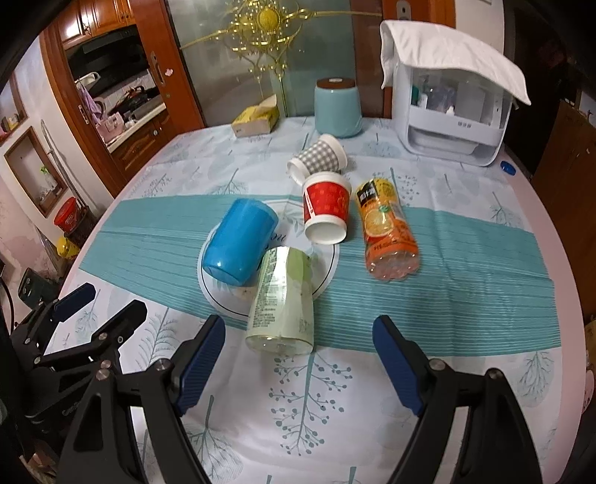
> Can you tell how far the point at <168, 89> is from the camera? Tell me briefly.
The point at <168, 89> sits about 54.3 cm away.
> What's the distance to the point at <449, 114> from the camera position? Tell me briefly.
30.2 cm.
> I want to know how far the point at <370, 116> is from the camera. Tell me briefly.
The camera is 57.1 cm from the point at <370, 116>.
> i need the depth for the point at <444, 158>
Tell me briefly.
Estimated at 39.6 cm.
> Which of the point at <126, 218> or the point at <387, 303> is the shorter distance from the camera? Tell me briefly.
The point at <387, 303>, I think.
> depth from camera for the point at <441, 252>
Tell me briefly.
The camera is 27.5 cm from the point at <441, 252>.
